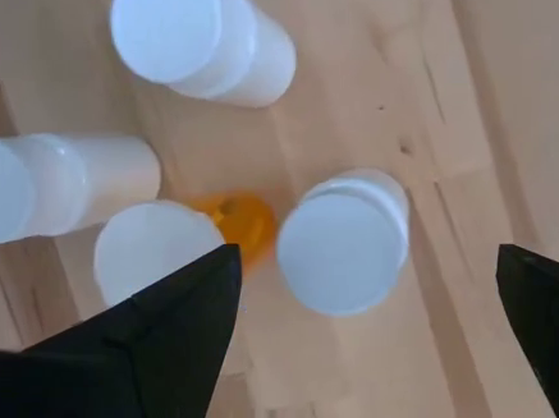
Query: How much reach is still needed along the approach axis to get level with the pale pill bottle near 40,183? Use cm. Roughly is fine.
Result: roughly 3cm
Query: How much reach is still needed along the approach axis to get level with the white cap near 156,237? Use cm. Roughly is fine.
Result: roughly 2cm
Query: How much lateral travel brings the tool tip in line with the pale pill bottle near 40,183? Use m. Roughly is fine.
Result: 0.11m left
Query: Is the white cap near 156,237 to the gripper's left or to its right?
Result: left
